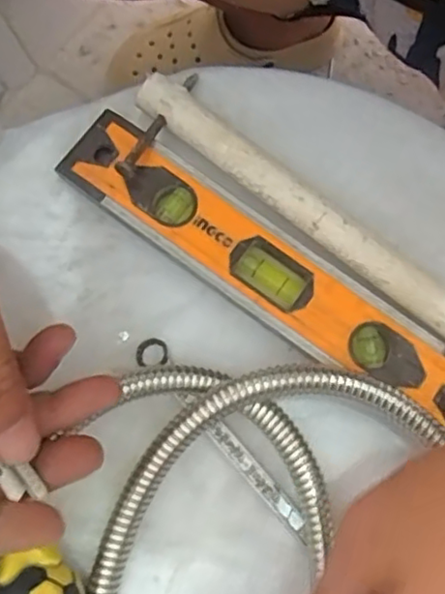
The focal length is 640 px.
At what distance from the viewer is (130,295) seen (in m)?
0.305

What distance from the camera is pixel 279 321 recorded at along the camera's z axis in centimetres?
28.7

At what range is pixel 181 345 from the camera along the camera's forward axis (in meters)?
0.301

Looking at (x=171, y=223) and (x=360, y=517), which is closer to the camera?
(x=360, y=517)

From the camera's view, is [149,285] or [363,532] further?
[149,285]

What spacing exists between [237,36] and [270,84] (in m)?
0.392

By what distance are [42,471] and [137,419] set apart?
61 mm

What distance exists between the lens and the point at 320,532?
0.272m

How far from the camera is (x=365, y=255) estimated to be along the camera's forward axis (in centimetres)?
28.7

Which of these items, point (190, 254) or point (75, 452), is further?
point (190, 254)

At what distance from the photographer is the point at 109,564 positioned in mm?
273

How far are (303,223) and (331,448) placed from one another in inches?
4.03

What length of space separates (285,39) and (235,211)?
48.2 cm

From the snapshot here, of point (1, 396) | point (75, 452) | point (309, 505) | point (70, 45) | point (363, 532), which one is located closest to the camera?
point (363, 532)

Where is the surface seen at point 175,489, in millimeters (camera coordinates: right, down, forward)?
(-20, 84, 288)

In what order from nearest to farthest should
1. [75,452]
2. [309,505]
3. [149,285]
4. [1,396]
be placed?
[1,396]
[75,452]
[309,505]
[149,285]

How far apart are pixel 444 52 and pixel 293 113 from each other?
24.4 cm

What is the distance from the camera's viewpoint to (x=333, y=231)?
11.37 inches

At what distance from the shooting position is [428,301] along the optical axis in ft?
0.932

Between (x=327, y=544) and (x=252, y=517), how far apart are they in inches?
1.37

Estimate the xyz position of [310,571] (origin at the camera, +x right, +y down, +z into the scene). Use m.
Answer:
(0.037, 0.116, 0.276)

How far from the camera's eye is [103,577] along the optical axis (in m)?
0.272

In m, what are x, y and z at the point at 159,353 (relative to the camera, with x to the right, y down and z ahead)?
(-0.029, 0.026, 0.297)
